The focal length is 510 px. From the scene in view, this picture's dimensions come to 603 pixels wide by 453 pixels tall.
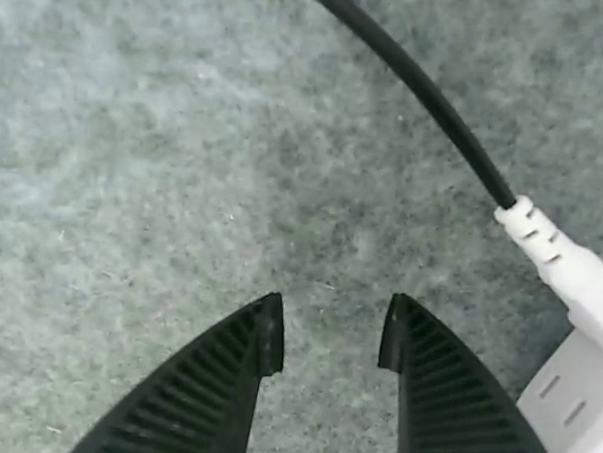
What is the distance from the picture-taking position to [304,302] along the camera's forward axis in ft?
0.428

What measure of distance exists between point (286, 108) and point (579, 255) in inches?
2.83

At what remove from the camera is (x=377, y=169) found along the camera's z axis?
11.9cm

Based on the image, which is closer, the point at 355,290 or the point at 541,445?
the point at 541,445

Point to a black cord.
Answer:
(406, 71)

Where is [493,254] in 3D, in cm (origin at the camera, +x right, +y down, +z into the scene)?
(4.7, 0.7, 12.4)

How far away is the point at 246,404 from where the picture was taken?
10.0 cm

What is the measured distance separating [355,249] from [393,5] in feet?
0.183

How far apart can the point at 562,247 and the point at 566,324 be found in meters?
0.032

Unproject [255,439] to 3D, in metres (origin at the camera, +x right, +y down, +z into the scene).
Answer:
(-0.013, 0.060, 0.144)

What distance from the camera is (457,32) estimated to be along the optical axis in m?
0.109

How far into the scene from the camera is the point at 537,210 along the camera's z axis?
110 millimetres

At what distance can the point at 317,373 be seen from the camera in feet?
0.448

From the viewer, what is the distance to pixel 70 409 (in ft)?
0.472

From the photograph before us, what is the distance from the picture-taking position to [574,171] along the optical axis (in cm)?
11.7

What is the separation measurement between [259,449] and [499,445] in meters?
0.082

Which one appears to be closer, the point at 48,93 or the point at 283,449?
the point at 48,93

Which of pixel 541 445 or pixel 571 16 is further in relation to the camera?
pixel 571 16
